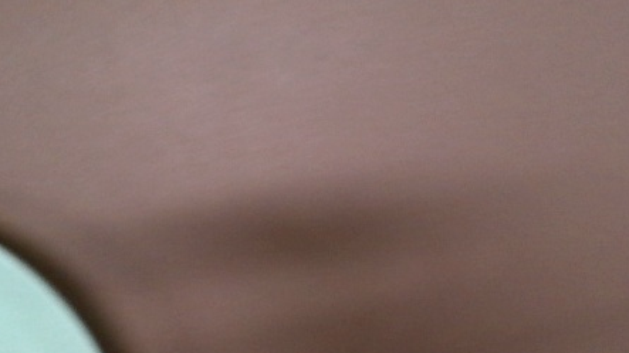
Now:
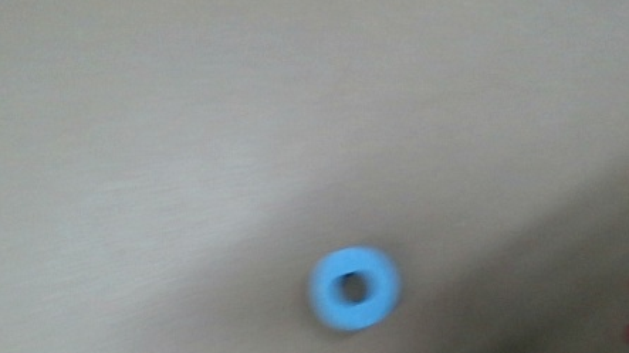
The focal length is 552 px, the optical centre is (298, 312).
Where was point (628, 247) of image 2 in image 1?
out of view
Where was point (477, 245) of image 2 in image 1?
out of view
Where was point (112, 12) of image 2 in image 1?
out of view
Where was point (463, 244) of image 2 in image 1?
out of view
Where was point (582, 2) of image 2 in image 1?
out of view
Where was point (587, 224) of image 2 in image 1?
out of view
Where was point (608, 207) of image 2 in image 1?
out of view
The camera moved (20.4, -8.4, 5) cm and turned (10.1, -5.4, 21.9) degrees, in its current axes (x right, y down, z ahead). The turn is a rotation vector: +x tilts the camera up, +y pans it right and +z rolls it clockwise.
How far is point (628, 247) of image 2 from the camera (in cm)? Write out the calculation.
Match in image 1: out of view, so can't triangulate
Estimated depth ~ 17.8 cm
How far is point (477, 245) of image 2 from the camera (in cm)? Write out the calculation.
Match in image 1: out of view, so can't triangulate
Estimated depth ~ 17.6 cm
